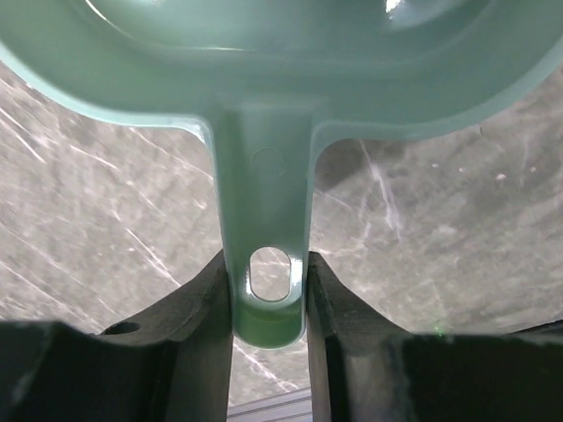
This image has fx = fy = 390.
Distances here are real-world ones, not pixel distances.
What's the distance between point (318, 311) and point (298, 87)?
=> 0.058 m
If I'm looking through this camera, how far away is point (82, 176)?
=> 0.178 m
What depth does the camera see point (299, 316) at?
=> 0.127 m
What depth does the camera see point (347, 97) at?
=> 0.102 m
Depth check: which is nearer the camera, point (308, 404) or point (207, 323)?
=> point (207, 323)
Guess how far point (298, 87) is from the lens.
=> 0.104 m
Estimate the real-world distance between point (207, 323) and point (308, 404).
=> 0.313 m
